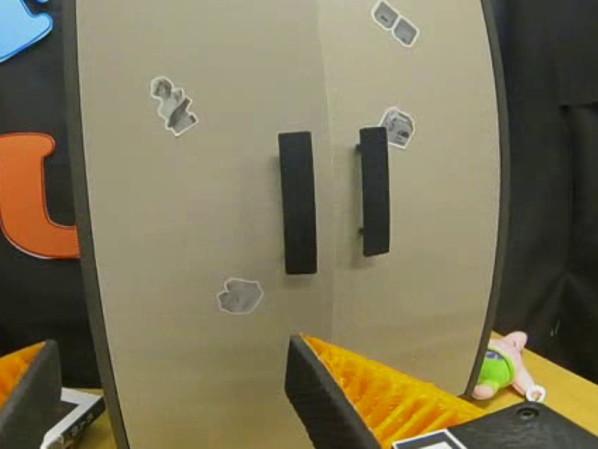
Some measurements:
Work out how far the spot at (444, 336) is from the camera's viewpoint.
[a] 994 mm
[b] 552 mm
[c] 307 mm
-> b
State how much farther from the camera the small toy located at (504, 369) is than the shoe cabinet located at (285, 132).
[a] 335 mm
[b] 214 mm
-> a
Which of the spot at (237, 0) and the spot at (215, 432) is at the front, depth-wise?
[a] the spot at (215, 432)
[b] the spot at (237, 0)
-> b
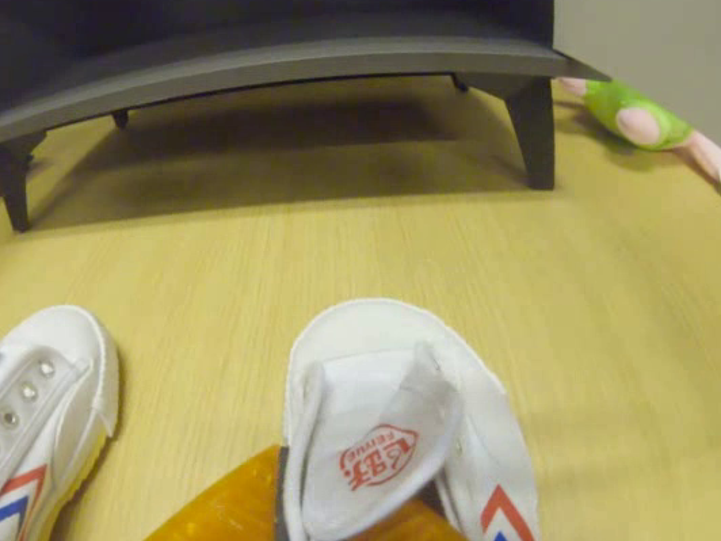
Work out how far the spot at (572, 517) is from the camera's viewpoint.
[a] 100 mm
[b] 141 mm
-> b
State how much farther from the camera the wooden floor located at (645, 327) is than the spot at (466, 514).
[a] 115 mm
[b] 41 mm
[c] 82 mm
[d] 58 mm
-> a
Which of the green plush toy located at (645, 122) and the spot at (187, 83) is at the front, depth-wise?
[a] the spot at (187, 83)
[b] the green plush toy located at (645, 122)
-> a
